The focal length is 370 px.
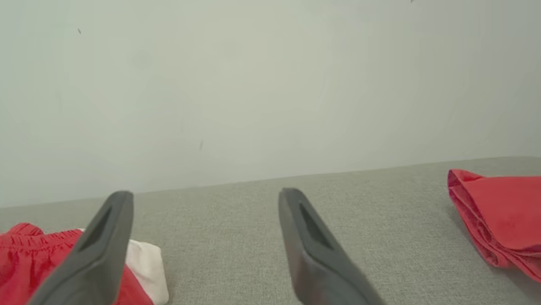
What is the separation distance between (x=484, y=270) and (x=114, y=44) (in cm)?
62.4

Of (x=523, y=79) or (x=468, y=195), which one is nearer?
(x=468, y=195)

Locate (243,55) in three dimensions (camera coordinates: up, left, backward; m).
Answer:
(0.164, 0.049, -0.638)

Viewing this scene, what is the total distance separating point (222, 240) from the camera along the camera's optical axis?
0.349 metres

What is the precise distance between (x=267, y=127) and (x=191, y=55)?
18.2 centimetres

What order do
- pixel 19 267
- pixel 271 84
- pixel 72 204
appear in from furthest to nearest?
pixel 271 84 > pixel 72 204 > pixel 19 267

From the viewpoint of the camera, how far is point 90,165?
70.4 cm

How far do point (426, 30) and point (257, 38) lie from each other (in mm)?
262

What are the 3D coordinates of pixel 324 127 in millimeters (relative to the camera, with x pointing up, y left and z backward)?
(42, -91, -672)

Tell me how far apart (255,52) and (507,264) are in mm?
478

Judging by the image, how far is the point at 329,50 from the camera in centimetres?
63.5

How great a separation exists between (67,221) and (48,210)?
85 millimetres

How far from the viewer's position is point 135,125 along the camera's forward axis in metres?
0.677

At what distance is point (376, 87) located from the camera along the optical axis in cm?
65.1

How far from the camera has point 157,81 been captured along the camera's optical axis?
0.652m

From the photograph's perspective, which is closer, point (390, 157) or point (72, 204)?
point (72, 204)

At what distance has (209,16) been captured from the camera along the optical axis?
620 mm

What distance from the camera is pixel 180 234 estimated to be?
368 mm

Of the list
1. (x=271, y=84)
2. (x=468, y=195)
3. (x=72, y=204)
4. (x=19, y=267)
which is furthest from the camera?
(x=271, y=84)

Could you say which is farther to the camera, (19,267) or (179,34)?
(179,34)

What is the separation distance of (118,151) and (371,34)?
494 mm

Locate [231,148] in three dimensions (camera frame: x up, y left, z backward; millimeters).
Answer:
(9, 75, -686)

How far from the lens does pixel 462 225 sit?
13.75 inches
